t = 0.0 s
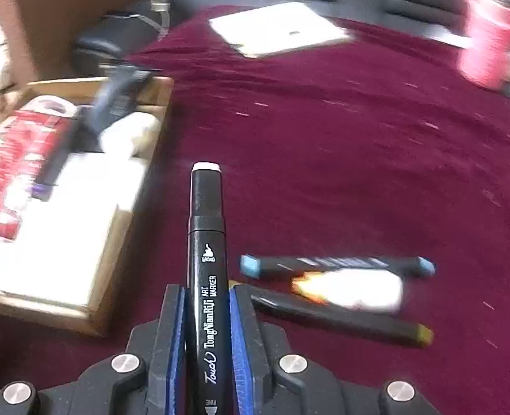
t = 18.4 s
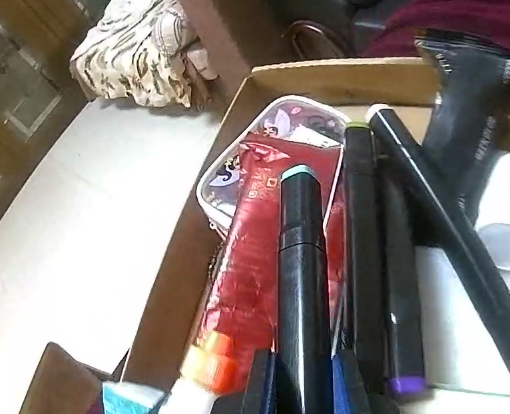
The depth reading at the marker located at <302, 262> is 130 mm.
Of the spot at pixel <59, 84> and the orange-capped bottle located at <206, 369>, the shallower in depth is the orange-capped bottle located at <206, 369>.
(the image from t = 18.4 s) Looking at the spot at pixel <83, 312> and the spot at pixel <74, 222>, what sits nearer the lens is the spot at pixel <83, 312>.
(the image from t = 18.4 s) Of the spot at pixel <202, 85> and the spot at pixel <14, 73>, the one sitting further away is the spot at pixel <14, 73>.
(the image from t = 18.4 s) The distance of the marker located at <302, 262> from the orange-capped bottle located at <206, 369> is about 75 mm.
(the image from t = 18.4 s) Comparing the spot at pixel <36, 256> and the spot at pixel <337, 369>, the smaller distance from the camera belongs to the spot at pixel <337, 369>.
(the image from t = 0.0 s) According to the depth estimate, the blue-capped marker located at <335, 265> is 254 mm from the camera.
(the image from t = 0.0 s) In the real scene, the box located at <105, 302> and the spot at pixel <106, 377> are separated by 167 mm, point to point.
